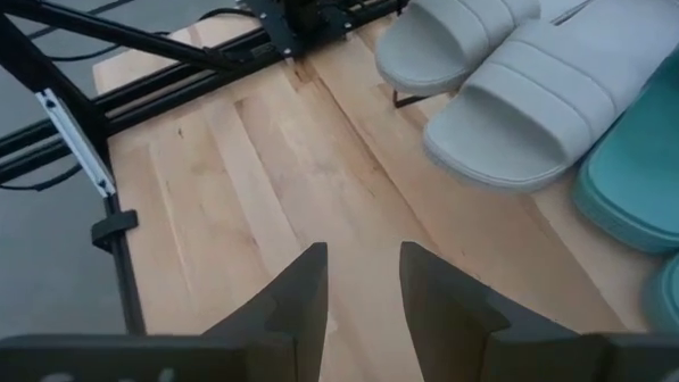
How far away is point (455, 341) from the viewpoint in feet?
0.229

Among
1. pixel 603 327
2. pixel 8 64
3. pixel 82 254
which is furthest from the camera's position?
pixel 82 254

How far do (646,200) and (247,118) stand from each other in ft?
1.546

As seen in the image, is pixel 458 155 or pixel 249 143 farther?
pixel 249 143

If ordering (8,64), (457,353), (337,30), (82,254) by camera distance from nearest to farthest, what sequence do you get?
(457,353) → (8,64) → (337,30) → (82,254)

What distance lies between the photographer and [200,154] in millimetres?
524

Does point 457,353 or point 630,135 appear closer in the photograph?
point 457,353

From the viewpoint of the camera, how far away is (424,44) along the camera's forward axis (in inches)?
12.46

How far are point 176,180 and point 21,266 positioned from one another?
4.259ft

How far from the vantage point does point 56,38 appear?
1.565 feet

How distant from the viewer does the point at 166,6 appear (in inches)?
79.26

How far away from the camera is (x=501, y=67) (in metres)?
0.266

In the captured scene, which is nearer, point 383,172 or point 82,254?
point 383,172

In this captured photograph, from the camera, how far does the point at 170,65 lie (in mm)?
591

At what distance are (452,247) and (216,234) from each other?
0.287m

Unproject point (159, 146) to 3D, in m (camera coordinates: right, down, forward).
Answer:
(-0.269, -0.067, 0.540)

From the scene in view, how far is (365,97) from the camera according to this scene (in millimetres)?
537

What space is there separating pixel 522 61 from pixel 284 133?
1.099 ft

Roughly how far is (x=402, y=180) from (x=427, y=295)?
0.388 metres

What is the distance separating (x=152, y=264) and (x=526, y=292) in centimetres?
43.4

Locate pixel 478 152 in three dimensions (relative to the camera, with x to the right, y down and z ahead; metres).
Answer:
(0.100, -0.028, 0.265)

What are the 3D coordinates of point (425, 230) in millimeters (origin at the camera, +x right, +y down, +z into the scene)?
(101, 46, 428)

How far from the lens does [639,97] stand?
10.45 inches
